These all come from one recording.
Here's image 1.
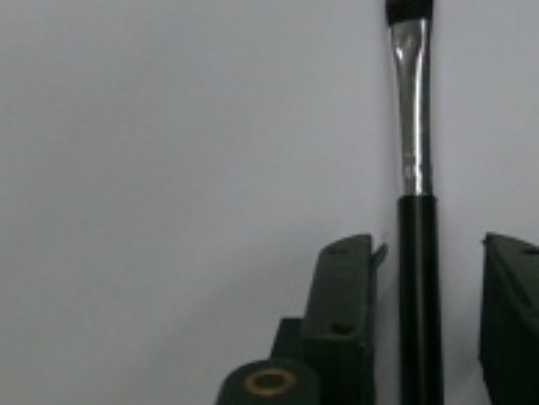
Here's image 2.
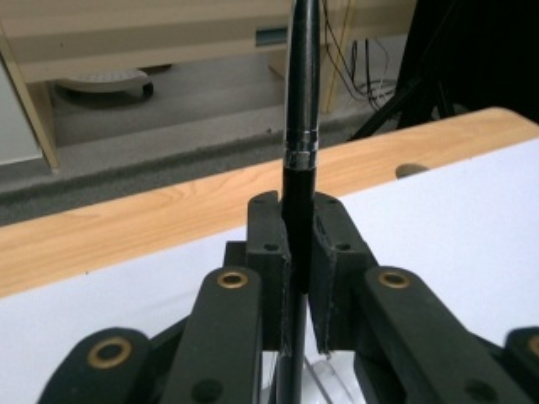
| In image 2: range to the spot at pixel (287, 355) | 10 centimetres. |
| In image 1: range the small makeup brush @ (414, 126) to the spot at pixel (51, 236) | 8 centimetres. |
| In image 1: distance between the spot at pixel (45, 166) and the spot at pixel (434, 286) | 8 centimetres. |
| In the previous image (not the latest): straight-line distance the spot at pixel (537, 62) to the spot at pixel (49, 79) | 11 centimetres. |
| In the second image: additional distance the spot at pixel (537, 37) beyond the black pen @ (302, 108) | 99 centimetres. |
